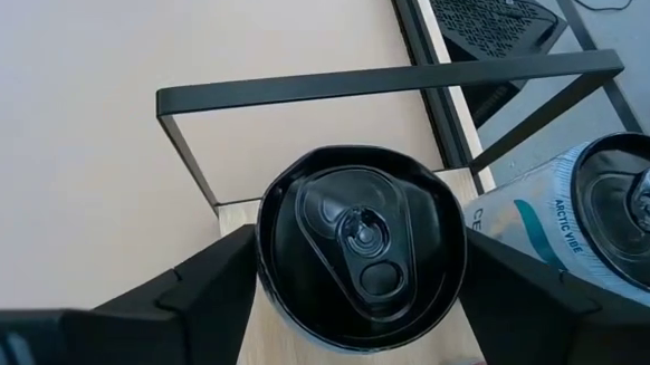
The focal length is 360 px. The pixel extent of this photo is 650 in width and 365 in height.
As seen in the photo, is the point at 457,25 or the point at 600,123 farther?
the point at 600,123

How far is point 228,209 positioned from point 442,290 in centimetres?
19.2

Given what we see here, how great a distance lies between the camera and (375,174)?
0.099 meters

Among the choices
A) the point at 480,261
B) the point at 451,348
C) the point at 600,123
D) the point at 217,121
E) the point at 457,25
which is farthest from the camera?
the point at 600,123

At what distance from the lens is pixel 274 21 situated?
374mm

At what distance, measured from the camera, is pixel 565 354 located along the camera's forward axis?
0.206 ft

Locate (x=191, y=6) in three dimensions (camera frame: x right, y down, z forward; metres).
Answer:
(-0.138, -0.182, 0.365)

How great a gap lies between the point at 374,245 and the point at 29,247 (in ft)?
0.978

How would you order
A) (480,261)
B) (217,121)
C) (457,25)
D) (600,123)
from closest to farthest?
(480,261)
(217,121)
(457,25)
(600,123)

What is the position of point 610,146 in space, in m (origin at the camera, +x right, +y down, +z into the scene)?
(0.097, -0.012, 0.123)

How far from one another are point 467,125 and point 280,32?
20.8 cm

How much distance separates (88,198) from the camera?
28.7 cm

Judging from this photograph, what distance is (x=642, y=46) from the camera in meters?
1.491

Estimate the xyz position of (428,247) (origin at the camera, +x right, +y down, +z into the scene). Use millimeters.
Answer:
(27, 17, 96)

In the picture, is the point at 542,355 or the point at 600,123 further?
the point at 600,123

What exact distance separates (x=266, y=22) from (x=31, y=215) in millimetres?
274

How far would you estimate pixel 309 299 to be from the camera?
0.092 m

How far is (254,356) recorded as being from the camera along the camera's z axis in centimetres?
22.6

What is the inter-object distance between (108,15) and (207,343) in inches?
15.30

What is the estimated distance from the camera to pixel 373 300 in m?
0.090

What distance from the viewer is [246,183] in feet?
1.019

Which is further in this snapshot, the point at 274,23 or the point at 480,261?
the point at 274,23

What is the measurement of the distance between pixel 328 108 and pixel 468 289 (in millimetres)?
274
